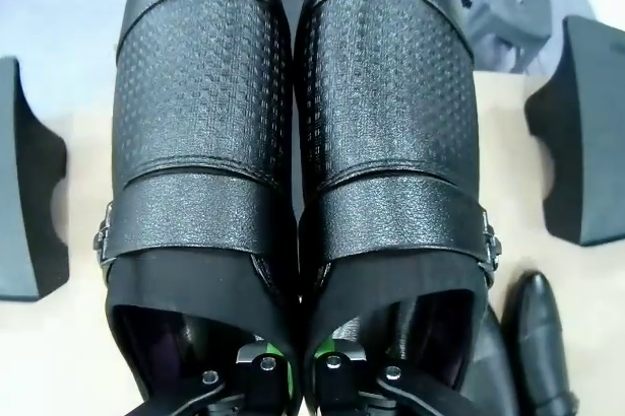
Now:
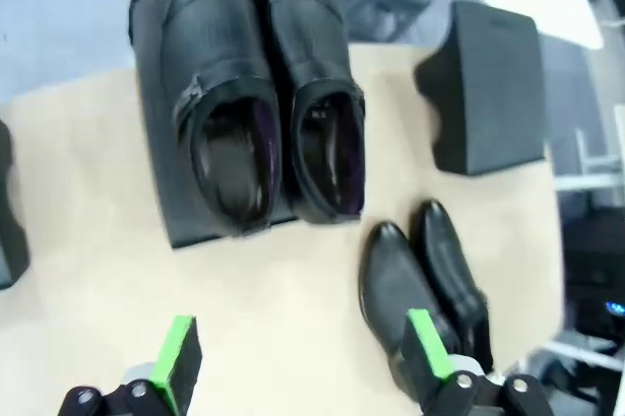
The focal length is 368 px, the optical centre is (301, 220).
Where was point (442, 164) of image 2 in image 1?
[552, 227]
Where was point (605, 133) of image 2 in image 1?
out of view
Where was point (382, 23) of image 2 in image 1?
[503, 57]
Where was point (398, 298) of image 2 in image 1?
[471, 392]
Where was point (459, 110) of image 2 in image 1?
[577, 159]
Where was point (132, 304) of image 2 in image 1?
hidden
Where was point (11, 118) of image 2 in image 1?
[70, 130]
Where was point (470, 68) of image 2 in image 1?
[590, 106]
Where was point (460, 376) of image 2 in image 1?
on the gripper
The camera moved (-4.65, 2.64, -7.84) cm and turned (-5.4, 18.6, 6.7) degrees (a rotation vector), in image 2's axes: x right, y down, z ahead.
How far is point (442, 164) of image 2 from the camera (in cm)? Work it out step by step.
Same point in image 1: (552, 227)
Lens distortion: too large to triangulate
Depth ≈ 50.6 cm
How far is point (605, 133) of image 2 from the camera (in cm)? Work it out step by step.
Same point in image 1: out of view, so can't triangulate
Depth ≈ 187.4 cm
